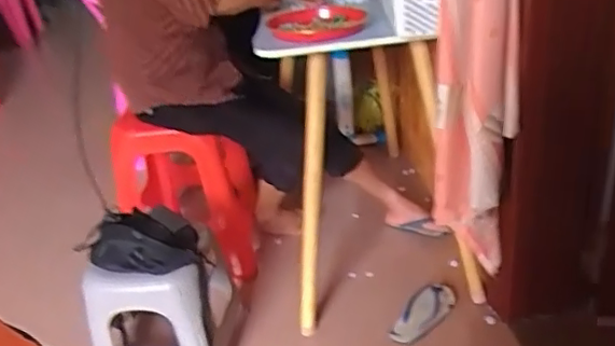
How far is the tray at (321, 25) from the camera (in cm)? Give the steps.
Edge pixels: (265, 24), (366, 20)
Real size ≈ 22.5 cm
Apparent size = √((366 - 265)² + (24 - 20)²) = 101 px
Focal length ≈ 630 px
Depth = focal length × real size / apparent size = 630 × 22.5 / 101 = 140.3 cm
